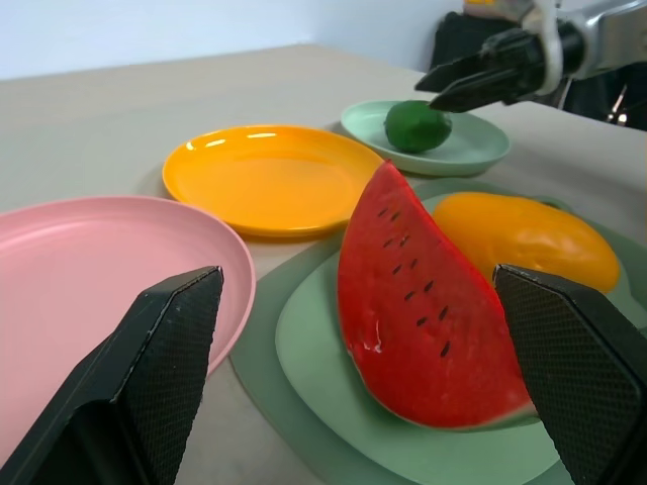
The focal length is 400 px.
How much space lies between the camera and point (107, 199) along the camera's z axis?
28.7 centimetres

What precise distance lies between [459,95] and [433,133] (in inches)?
2.87

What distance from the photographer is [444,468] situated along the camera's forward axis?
166mm

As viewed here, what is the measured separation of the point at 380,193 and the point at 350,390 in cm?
9.7

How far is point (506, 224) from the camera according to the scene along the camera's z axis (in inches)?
9.67

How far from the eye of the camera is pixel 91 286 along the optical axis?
0.23m

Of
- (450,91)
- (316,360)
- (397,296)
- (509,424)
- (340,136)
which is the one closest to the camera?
(509,424)

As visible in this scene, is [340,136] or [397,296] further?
[340,136]

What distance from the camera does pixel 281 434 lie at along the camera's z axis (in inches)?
6.91

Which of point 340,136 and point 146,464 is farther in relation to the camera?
point 340,136

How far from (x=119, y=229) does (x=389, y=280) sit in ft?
0.67

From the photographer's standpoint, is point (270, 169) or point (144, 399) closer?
point (144, 399)

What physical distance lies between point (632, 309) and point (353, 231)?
0.21 meters

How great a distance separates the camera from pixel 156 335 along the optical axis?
0.216 ft

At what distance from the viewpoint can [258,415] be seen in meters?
0.18

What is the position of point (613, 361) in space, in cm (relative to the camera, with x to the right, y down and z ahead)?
(4.5, 1.8, 6.2)

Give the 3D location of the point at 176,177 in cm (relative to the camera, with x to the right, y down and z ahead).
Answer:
(-12.3, -5.6, 33.4)

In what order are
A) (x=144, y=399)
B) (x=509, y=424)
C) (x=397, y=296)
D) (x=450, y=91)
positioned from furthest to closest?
(x=450, y=91)
(x=397, y=296)
(x=509, y=424)
(x=144, y=399)

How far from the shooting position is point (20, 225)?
26.2 cm

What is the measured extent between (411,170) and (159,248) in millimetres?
247

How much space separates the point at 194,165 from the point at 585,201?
0.37 metres

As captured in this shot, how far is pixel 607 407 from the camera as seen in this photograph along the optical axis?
0.205 feet

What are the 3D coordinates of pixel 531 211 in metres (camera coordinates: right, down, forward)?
(0.132, -0.021, 0.251)
